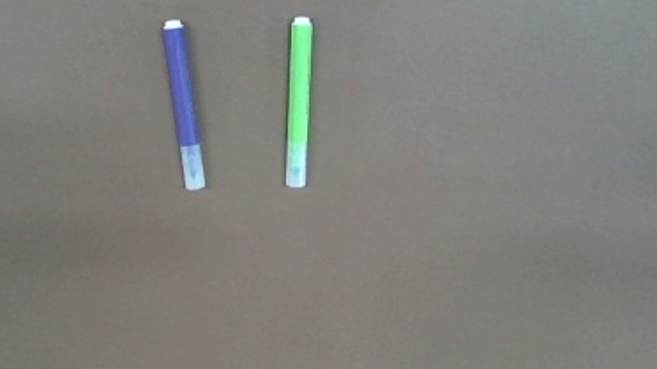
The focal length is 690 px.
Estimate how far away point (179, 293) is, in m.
0.57
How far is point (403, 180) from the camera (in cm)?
55.0
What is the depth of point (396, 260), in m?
0.56
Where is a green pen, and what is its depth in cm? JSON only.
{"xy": [301, 25], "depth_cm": 52.1}
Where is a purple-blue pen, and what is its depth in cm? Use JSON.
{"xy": [175, 41], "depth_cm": 52.2}
